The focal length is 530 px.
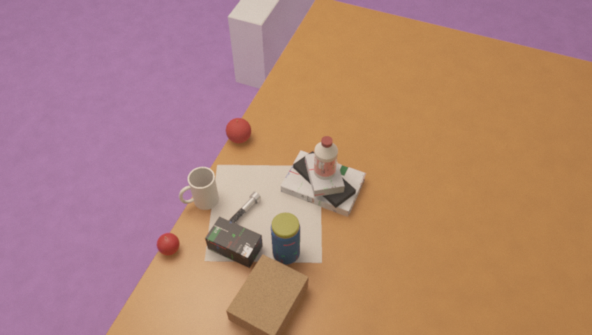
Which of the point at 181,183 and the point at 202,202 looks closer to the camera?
the point at 202,202

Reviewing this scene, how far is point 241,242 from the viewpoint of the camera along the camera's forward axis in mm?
1362

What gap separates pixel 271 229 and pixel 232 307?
208 mm

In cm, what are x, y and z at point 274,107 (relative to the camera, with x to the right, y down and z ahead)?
(-7.2, -19.6, 173.6)

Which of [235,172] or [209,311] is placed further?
[235,172]

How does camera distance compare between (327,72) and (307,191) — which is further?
(327,72)

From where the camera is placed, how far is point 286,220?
1.297 m

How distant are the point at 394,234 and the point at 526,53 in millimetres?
928

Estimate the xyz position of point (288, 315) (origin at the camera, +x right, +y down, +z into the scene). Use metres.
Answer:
(-0.018, 0.358, 1.273)

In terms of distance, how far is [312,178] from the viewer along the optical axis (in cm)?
146.1

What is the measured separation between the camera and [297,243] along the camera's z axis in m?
1.329

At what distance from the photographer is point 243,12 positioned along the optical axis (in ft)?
7.777

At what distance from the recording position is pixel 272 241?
4.362ft

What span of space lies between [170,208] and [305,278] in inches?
42.29

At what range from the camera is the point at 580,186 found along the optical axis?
5.067 feet

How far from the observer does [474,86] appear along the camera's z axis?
179.5 centimetres

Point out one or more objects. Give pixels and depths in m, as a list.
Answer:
- mug [204,194]: 1.434 m
- bolt [246,206]: 1.472 m
- box [267,298]: 1.273 m

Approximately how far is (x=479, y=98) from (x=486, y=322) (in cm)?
78.1
